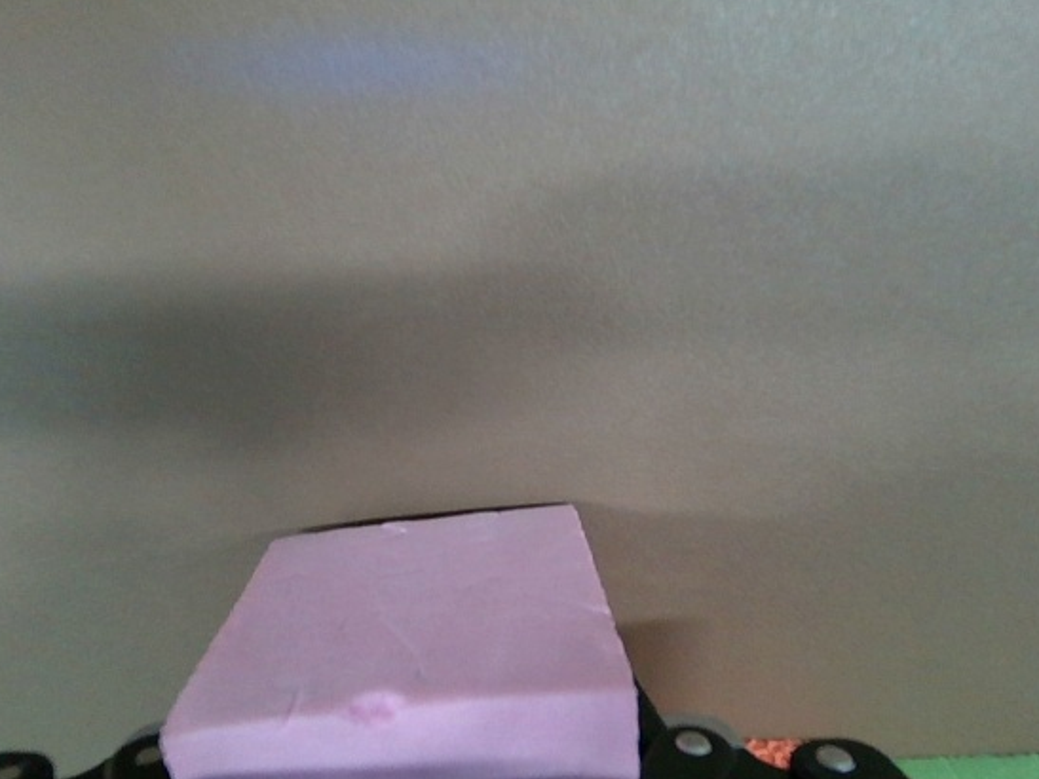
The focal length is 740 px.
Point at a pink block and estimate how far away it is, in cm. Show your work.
Pixel: (407, 683)
Opposite edges: (194, 674), (629, 674)
Size in pixels = 629 - 194 = 435 px
Actual size: about 6.0 cm
Distance = focal length * actual size / size in pixels = 740 * 6.0 / 435 = 10.2 cm
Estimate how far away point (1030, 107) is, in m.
0.12
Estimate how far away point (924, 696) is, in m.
0.16
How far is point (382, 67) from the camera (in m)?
0.13
